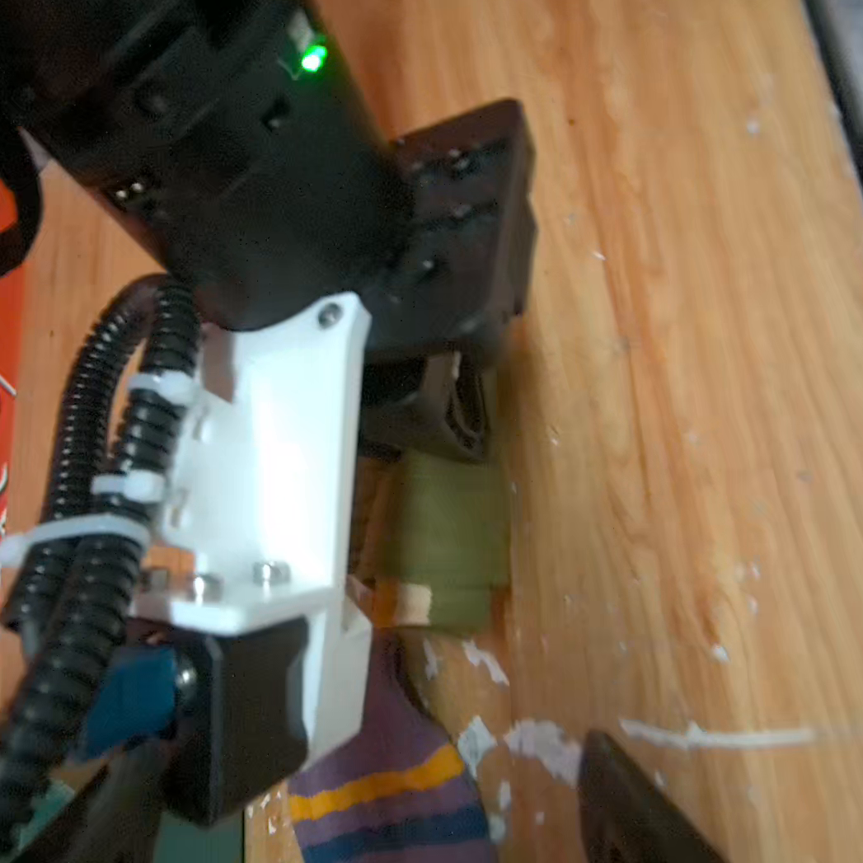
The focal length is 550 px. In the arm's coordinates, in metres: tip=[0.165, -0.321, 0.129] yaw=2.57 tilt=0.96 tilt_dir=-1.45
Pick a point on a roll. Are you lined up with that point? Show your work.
Roll: pixel (451, 533)
Spot straight below the gripper: (600, 673)
Error right in the image ~ -0.030 m
Error up in the image ~ 0.043 m
Image right, in the arm's axes = (cos(yaw), sin(yaw)) = (cos(2.57), sin(2.57)) = (-0.841, 0.541)
Image up, in the arm's axes = (-sin(yaw), cos(yaw)) = (-0.541, -0.841)
Move = error right * image right + error up * image up = -0.030 * (-0.841, 0.541) + 0.043 * (-0.541, -0.841) = (0.002, -0.052) m
Target = tip + move = (0.165, -0.321) + (0.002, -0.052) = (0.167, -0.373) m
Distance to move = sqrt(0.002**2 + (-0.052)**2) = 0.052 m
Lined up (within 0.02 m)? 0.052 >= 0.02, so no
